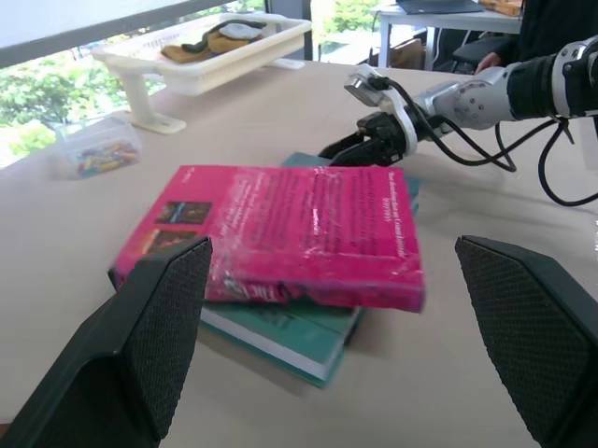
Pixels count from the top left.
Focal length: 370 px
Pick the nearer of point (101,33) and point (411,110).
Point (411,110)
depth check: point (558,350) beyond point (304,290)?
No
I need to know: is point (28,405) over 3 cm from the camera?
Yes
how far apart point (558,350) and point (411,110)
Approx. 38.0 cm
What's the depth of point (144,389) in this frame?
Approx. 6.3 cm
